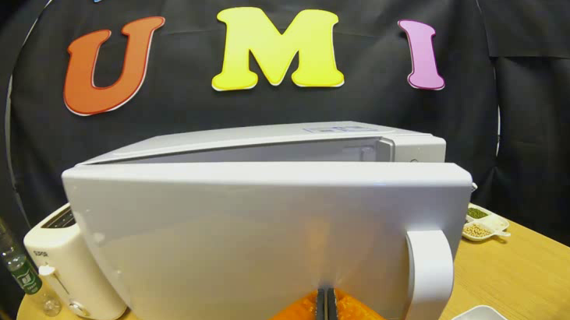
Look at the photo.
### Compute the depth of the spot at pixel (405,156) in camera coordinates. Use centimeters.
About 21.1 centimeters.

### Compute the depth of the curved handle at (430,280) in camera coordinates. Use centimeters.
About 9.5 centimeters.

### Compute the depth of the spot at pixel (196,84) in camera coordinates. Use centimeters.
About 55.4 centimeters.

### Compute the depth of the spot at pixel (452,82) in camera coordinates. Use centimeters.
About 66.5 centimeters.

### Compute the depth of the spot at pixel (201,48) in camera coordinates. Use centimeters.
About 54.6 centimeters.

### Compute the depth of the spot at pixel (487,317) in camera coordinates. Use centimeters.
About 15.1 centimeters.

